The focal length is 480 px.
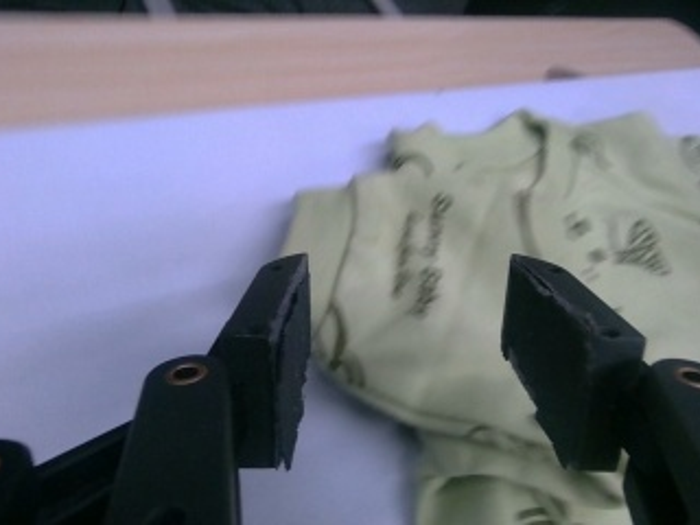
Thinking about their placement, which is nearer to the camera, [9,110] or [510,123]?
[9,110]

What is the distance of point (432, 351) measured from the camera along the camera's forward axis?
0.499 ft

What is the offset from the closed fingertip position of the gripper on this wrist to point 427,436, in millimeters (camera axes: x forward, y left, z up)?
(29, -10, -45)

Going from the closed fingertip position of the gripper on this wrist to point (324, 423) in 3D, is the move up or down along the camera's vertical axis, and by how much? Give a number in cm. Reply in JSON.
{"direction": "down", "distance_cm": 4.0}

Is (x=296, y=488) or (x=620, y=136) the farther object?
(x=620, y=136)

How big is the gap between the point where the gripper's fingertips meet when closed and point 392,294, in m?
0.050

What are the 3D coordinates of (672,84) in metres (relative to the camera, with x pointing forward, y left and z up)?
(0.340, -0.239, 0.132)

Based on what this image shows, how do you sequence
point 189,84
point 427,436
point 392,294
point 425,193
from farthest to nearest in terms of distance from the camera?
point 189,84, point 425,193, point 392,294, point 427,436

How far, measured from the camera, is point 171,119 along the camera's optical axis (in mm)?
191

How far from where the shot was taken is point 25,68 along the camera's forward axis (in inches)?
8.39

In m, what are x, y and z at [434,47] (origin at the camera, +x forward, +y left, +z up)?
(0.319, -0.057, 0.146)

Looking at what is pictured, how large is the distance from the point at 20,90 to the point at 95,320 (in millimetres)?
128

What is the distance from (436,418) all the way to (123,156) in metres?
0.142

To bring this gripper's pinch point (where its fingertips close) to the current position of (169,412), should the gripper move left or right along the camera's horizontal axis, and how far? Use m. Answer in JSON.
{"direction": "left", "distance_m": 0.037}

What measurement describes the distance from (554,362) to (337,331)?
78 mm

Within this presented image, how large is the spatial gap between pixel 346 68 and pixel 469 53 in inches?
4.06

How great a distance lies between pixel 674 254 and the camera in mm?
224

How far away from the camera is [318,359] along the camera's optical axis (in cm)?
14.5

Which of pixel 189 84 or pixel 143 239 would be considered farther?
pixel 189 84

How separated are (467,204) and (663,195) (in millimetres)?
127

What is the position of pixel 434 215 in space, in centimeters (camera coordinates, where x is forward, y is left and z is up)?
(19.0, -3.4, 1.9)

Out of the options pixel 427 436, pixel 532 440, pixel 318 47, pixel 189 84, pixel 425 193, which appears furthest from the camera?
pixel 318 47

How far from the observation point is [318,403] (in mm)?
144

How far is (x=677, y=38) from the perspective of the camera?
448 millimetres

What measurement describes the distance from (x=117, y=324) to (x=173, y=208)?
0.046 meters

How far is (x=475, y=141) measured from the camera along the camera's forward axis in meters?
0.229

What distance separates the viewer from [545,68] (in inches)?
13.57
